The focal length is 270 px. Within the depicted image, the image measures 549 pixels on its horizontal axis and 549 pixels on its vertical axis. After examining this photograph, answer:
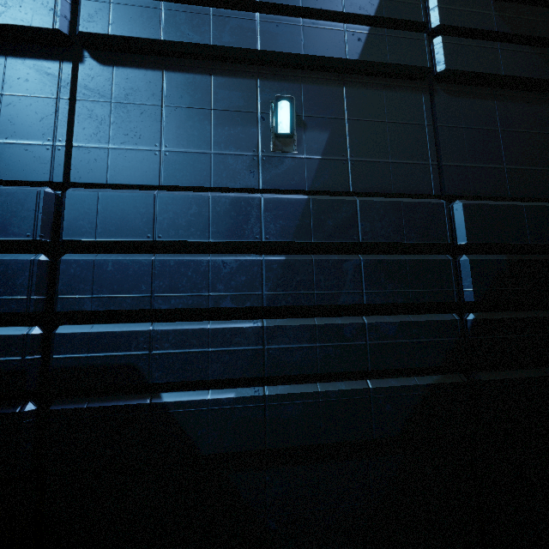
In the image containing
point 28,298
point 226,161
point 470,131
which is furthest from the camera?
point 470,131

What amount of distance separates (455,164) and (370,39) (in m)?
2.64

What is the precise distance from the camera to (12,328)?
11.5 feet

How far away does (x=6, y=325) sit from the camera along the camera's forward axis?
361 centimetres

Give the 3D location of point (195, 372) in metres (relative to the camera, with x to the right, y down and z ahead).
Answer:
(-1.05, 1.30, 3.64)

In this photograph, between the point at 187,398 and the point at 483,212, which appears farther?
the point at 483,212

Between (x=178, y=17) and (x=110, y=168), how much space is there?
266 centimetres

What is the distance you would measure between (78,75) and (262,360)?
513 cm

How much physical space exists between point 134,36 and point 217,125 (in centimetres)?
176

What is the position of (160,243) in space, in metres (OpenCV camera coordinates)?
(-1.59, -0.44, 3.85)

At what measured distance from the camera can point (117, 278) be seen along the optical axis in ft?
12.1

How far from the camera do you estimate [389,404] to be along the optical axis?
3.93 meters

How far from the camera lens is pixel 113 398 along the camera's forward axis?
3.53 meters

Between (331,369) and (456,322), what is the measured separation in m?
2.13

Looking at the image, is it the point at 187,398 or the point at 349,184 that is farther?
the point at 349,184

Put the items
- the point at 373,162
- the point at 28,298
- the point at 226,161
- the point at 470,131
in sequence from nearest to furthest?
the point at 28,298 < the point at 226,161 < the point at 373,162 < the point at 470,131

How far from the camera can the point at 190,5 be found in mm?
4391

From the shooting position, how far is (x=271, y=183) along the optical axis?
4.38 meters

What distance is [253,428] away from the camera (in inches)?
143

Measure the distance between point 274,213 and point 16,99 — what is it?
13.6 ft

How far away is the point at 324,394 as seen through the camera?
3.83 m

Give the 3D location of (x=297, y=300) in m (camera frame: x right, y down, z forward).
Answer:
(0.33, 0.38, 3.96)

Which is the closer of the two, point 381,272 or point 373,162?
point 381,272
